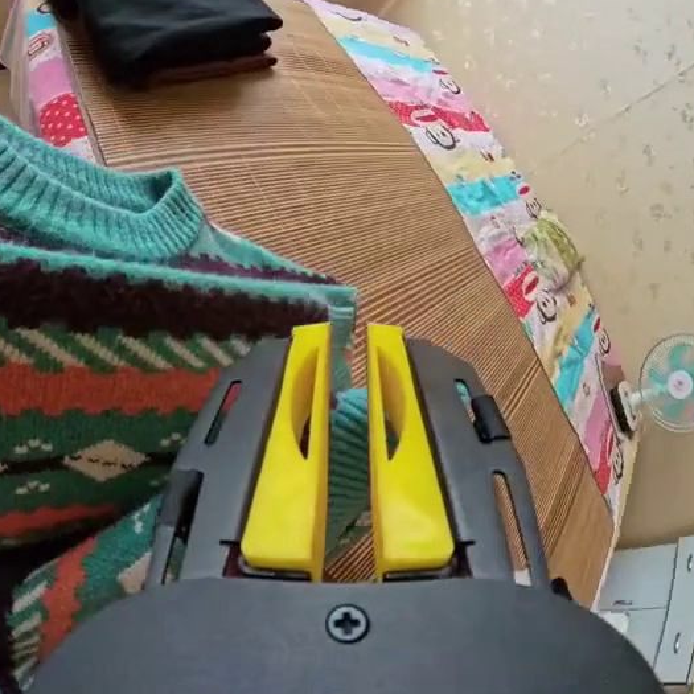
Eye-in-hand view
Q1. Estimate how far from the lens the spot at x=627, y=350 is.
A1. about 1.60 metres

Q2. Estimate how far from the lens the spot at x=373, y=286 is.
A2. about 0.73 metres

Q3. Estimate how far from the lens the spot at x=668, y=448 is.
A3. about 1.47 metres

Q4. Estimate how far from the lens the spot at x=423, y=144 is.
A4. about 1.10 metres

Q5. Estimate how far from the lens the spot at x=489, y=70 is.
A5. about 1.48 metres

